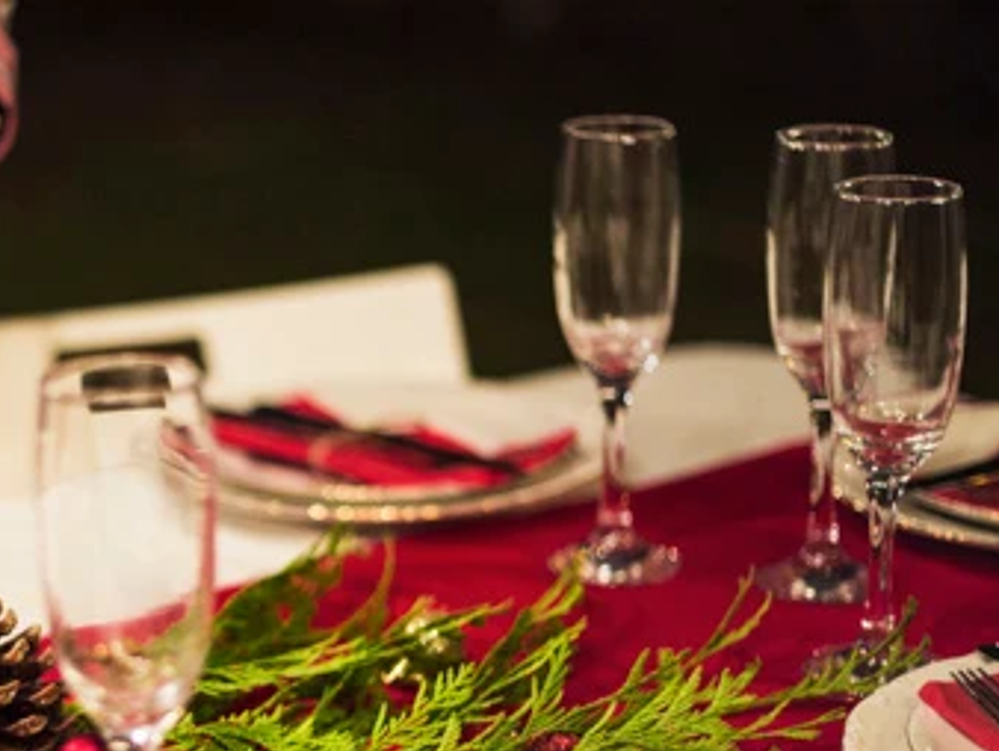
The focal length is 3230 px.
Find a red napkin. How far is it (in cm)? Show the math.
Position in the image: (379, 456)
Endpoints: (214, 436), (568, 450)
Size in the image = sqrt((568 - 214)**2 + (450 - 436)**2) = 354 px
Actual size ~ 19.2 cm
Distance = focal length * actual size / size in the image = 3230 * 19.2 / 354 = 175.2 cm
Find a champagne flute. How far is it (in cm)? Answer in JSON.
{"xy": [128, 592], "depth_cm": 112.8}
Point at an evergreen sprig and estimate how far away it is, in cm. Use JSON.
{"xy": [418, 749], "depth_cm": 133.2}
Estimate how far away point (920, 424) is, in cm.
137.7
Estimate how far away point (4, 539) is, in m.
1.711
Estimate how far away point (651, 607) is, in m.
1.561
